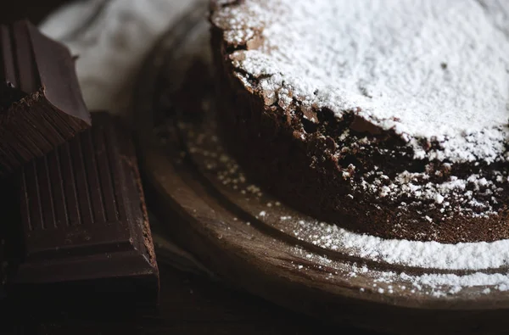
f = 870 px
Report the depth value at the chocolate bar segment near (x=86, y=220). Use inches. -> approximately 9.6 in
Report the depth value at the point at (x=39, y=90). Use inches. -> approximately 9.4 in
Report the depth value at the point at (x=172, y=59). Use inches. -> approximately 12.2 in
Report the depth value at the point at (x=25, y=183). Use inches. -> approximately 9.9 in
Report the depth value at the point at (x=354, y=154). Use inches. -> approximately 9.2 in
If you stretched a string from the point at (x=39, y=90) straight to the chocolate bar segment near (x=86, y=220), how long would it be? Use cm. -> approximately 3.8 cm
